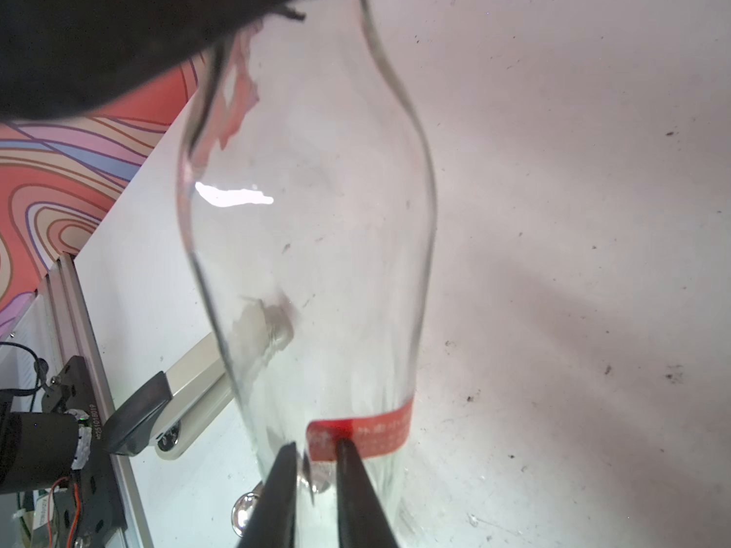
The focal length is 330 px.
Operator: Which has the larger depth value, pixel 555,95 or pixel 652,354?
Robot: Pixel 555,95
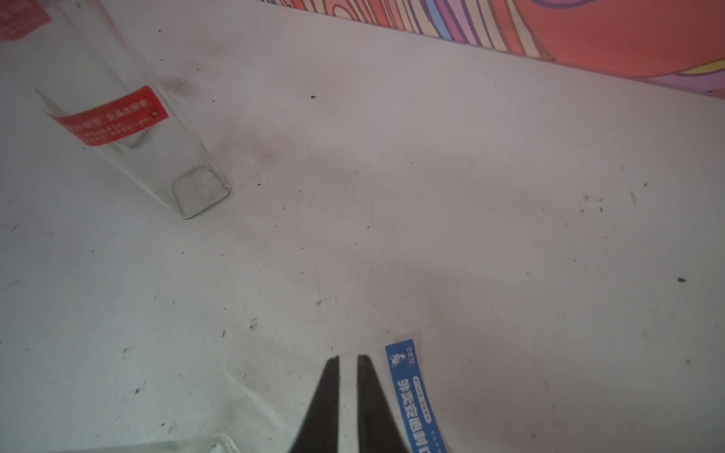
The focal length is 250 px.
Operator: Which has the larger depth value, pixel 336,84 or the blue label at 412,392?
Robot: Pixel 336,84
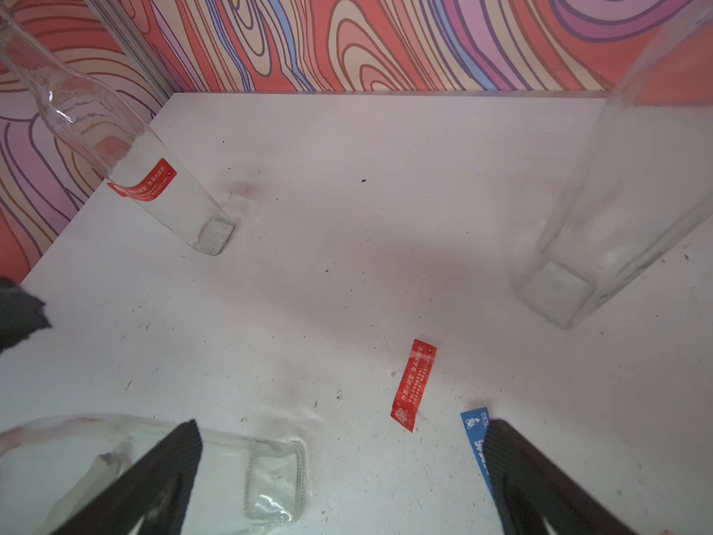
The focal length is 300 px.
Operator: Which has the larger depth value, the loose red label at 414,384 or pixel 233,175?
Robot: Pixel 233,175
